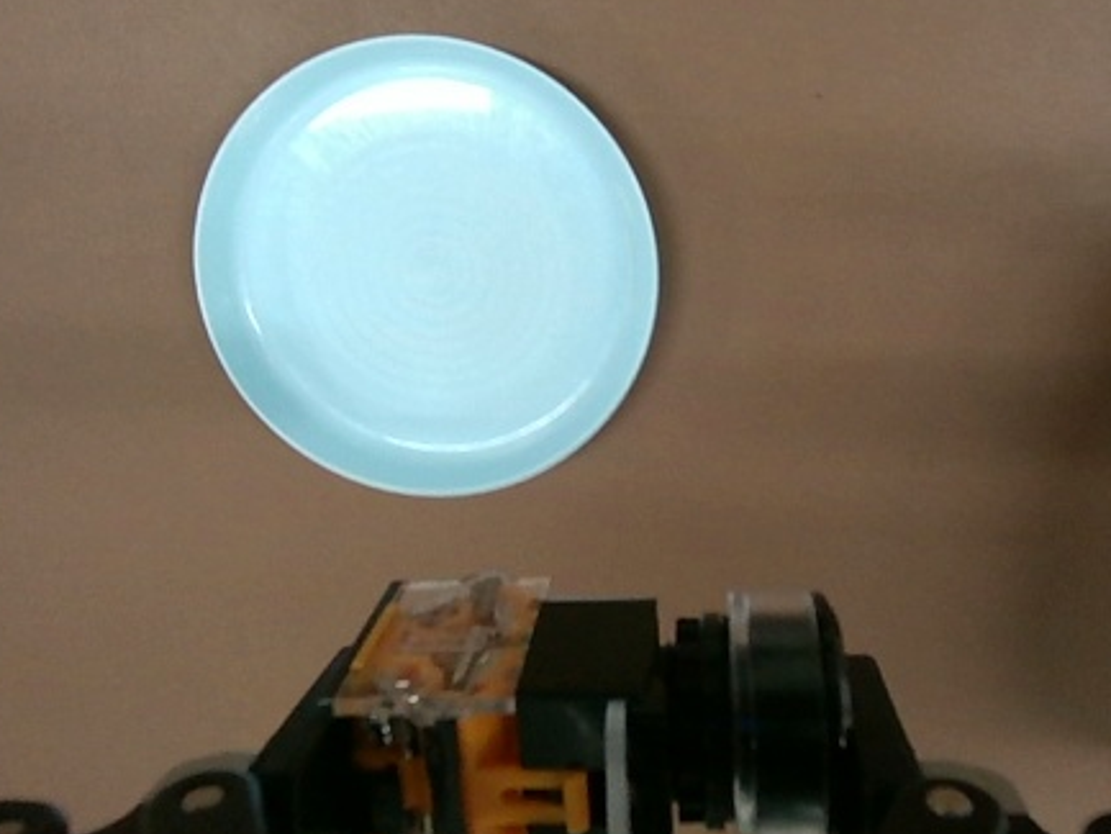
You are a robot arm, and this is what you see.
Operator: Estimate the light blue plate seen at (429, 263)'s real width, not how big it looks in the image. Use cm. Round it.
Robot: 18
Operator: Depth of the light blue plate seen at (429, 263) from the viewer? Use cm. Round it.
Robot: 41
